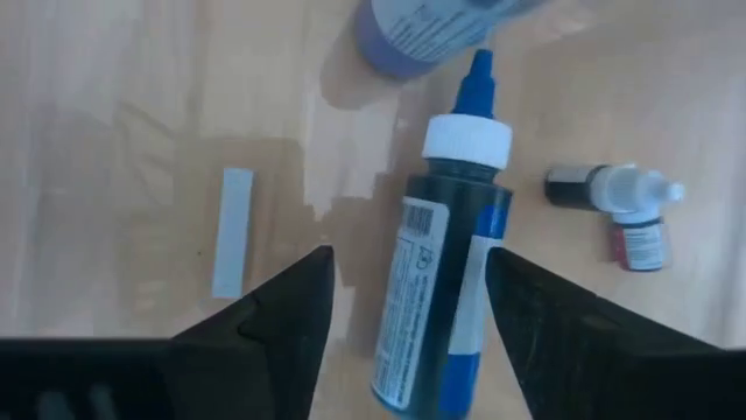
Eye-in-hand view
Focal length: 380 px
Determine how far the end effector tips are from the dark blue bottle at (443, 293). Looks like 1.1 centimeters.
